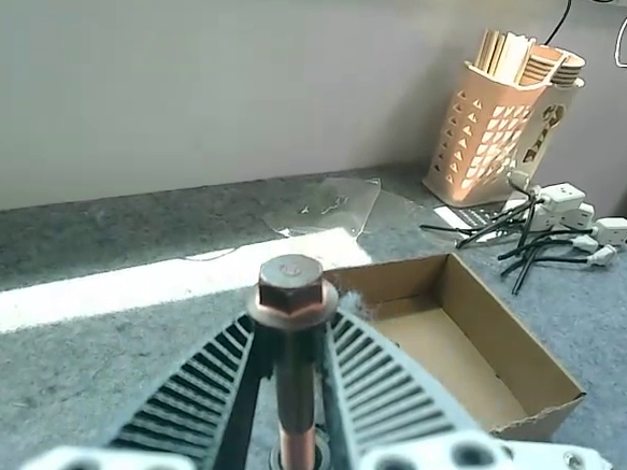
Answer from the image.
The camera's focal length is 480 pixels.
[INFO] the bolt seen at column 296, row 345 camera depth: 11 cm.
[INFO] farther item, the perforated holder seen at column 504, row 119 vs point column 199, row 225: The perforated holder seen at column 504, row 119.
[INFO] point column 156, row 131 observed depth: 47 cm.
